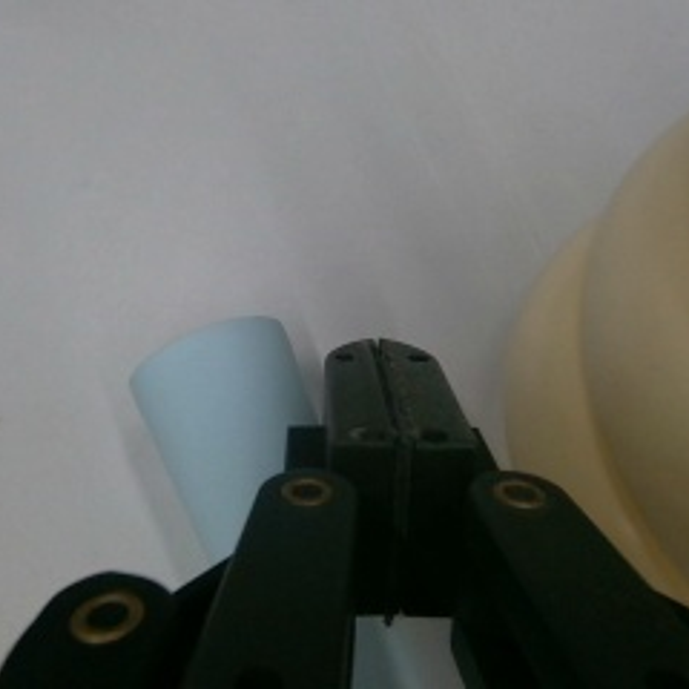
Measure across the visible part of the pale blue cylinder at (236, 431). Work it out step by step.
Actual size ≈ 2.9 cm
Opposite edges: (163, 465), (309, 398)
Size in the image = sqrt((309 - 163)^2 + (465 - 398)^2) = 161 px
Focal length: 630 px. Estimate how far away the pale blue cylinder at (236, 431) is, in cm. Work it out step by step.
Depth = focal length * actual size / size in the image = 630 * 2.9 / 161 = 11.3 cm
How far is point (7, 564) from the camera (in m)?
0.118
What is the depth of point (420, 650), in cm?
10.2
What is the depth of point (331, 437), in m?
0.075
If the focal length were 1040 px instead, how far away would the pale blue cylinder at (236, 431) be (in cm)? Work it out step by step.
Depth = focal length * actual size / size in the image = 1040 * 2.9 / 161 = 18.7 cm
